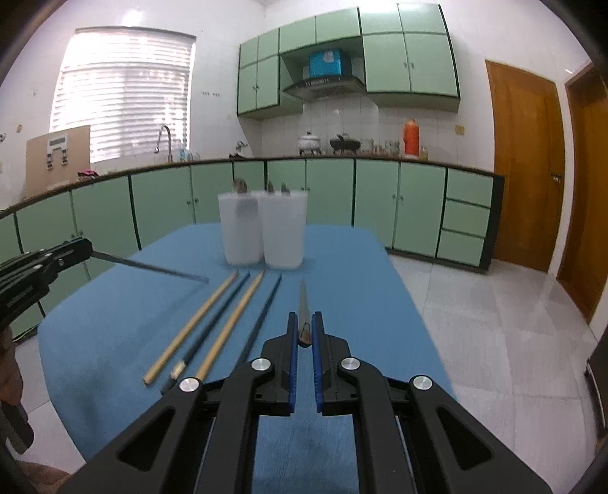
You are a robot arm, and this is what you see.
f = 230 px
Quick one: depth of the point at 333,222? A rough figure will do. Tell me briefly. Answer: From where the picture was taken, the point at 333,222 is about 204 cm away.
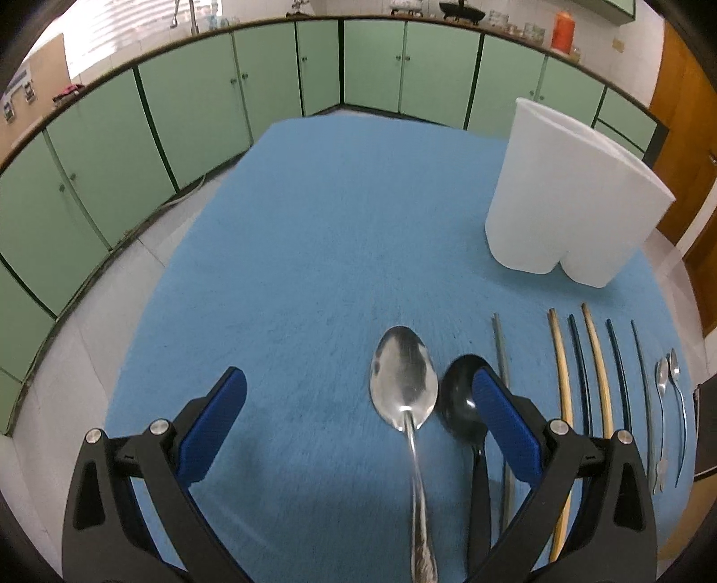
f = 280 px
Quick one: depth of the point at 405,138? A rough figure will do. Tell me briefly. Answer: From where the picture was taken, the point at 405,138 is about 33 cm away.
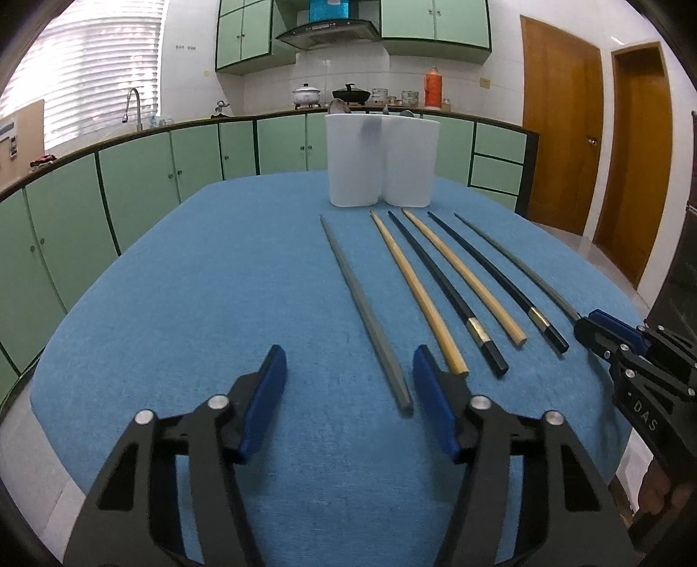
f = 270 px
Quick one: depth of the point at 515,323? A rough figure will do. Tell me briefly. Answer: From where the picture was taken, the point at 515,323 is about 14 cm away.
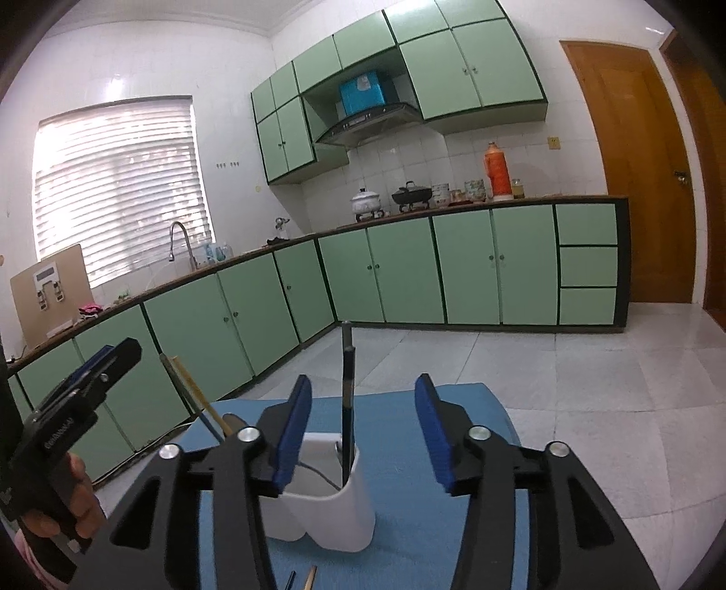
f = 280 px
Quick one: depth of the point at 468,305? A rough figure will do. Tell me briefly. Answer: From where the picture was taken, the point at 468,305 is about 165 cm away.
